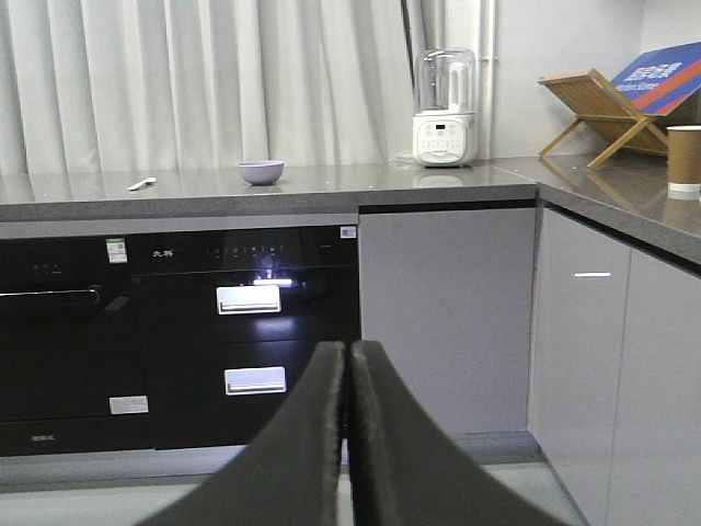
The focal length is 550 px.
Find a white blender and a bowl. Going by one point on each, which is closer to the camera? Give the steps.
White blender: at (444, 73), depth ≈ 175.6 cm
Bowl: at (256, 172), depth ≈ 146.1 cm
Depths: 146.1 < 175.6
Closer to the camera: bowl
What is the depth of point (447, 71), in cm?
173.8
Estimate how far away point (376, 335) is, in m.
1.479
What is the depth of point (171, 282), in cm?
141.6
